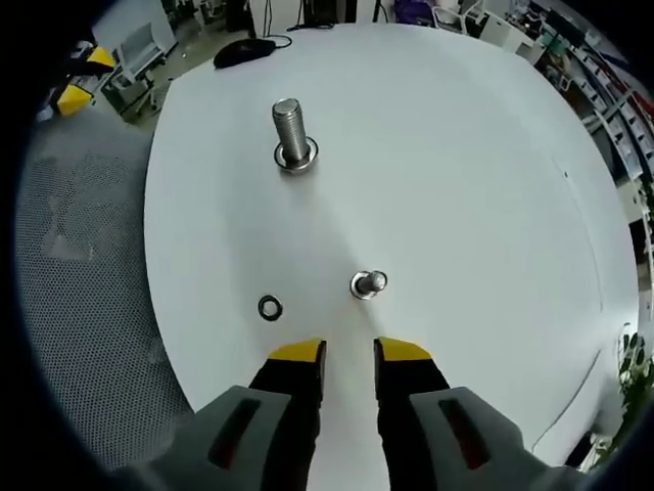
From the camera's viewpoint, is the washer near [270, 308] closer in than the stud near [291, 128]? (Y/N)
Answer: N
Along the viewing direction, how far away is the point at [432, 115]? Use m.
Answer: around 0.199 meters
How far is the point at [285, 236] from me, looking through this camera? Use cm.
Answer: around 16.3 centimeters
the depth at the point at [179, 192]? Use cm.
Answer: around 17.3 centimeters
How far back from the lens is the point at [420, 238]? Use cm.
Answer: around 16.3 centimeters
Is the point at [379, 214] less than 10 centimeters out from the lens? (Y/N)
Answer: N
